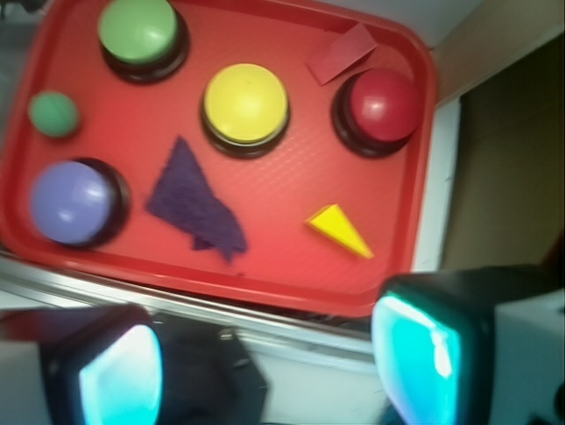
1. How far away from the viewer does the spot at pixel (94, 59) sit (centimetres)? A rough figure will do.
I'd estimate 31 cm.
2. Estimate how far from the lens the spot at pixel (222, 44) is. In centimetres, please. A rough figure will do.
It's about 32 cm away.
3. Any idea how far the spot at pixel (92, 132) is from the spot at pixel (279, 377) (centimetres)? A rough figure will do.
Somewhere around 32 cm.
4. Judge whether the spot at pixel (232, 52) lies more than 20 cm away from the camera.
yep
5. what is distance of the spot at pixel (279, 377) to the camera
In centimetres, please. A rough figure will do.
Depth: 29 cm.
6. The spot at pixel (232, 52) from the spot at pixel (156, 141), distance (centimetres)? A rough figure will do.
I get 13 cm.
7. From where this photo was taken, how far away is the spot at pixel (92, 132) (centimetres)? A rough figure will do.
About 30 cm from the camera.
